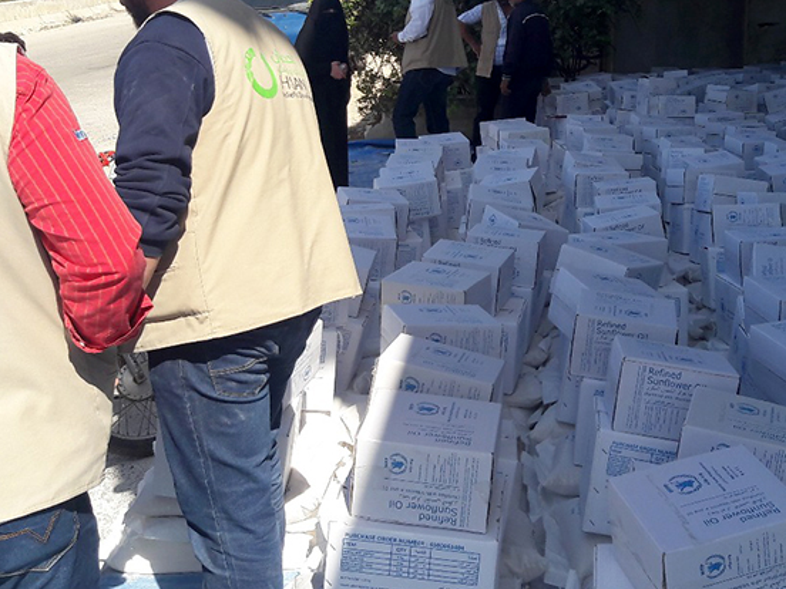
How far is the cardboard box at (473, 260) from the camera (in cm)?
396.9
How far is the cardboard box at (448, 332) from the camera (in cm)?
336.3
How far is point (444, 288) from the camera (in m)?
3.662
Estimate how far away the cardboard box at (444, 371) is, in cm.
289.8
